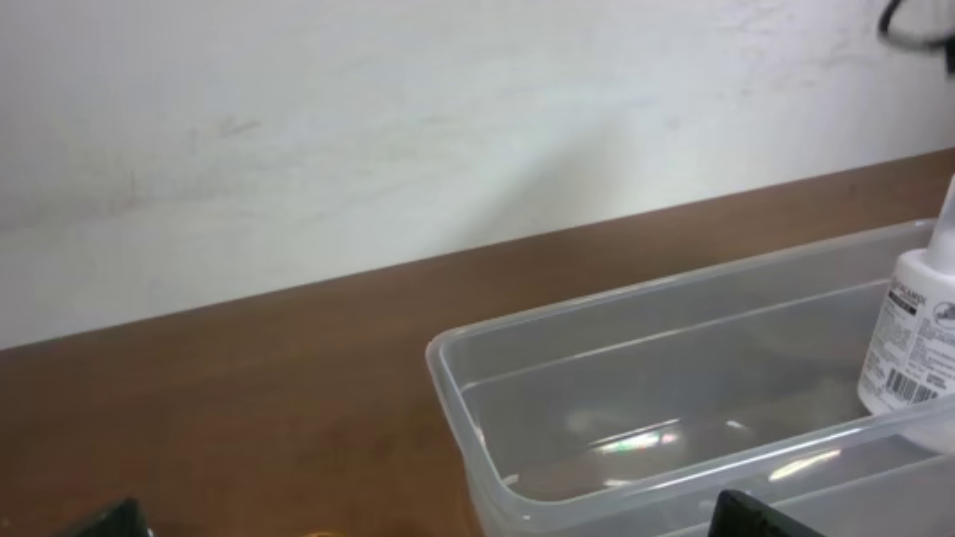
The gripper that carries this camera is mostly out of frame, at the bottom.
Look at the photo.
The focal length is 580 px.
**Question:** Does reaching the container at (651, 393) mean moving the hand left or right?
**Answer:** Right.

**Question:** left or right of the jaws: the white bottle at (936, 340)
**Answer:** Right.

**Question:** how far do the fingers have to go forward to get to the container at (651, 393)
**Answer:** ~21.8 cm.

